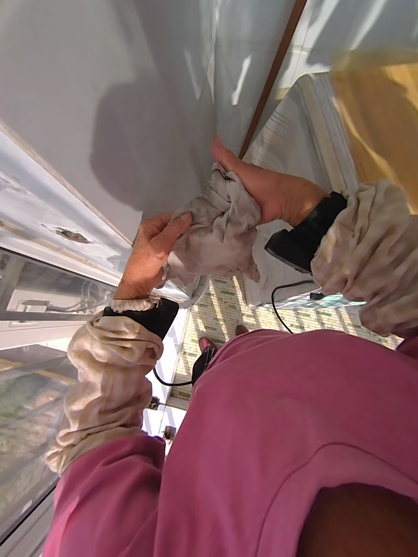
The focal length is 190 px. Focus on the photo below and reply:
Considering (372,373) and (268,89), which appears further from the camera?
(268,89)

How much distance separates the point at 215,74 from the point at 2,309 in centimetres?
84.5

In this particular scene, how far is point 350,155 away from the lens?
28.1 cm

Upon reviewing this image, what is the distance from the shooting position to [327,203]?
21.0 cm

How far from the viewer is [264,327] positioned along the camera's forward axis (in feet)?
3.962

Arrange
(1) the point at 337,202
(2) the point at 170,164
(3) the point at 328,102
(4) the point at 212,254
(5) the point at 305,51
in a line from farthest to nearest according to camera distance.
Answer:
(2) the point at 170,164 > (5) the point at 305,51 > (3) the point at 328,102 > (4) the point at 212,254 > (1) the point at 337,202

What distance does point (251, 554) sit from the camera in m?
0.096

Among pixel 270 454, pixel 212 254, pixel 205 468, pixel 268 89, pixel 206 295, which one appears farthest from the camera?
pixel 206 295

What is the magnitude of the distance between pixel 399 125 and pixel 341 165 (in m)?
0.120

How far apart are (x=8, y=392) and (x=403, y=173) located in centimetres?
187.7

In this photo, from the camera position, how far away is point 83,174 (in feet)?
0.555

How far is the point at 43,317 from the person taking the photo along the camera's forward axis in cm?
53.5

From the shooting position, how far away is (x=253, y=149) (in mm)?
466

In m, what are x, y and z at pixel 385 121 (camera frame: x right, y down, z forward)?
(0.269, -0.240, 0.294)

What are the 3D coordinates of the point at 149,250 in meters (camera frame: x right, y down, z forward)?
(-0.072, -0.034, 0.233)

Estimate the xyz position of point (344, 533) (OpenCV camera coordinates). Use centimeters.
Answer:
(6.4, 12.0, 9.1)

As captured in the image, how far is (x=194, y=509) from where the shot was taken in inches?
5.32

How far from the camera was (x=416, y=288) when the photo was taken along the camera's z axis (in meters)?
0.181

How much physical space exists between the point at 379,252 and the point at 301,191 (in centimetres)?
10.0

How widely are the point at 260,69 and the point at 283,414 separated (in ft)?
2.616

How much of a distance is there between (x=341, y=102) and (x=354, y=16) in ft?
1.123

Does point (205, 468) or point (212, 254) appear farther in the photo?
point (212, 254)

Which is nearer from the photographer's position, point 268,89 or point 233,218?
point 233,218
